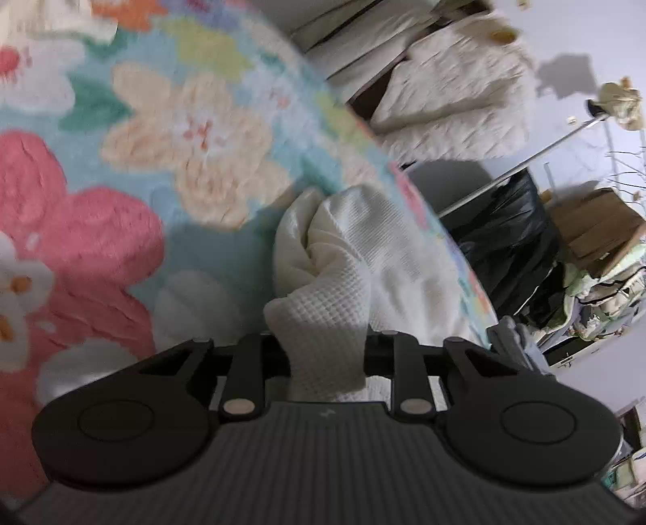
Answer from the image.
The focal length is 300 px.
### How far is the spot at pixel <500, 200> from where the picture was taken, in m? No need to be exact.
Approx. 1.07 m.

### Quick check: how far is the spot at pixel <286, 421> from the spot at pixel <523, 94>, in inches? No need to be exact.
Approx. 43 in.

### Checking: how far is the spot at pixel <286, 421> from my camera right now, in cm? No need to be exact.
Approx. 6 cm.

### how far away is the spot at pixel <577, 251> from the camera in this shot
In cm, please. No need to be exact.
Approx. 105 cm.

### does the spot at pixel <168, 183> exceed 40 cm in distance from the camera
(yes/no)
No.

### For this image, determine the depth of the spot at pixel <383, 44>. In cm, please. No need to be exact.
Approx. 73 cm.

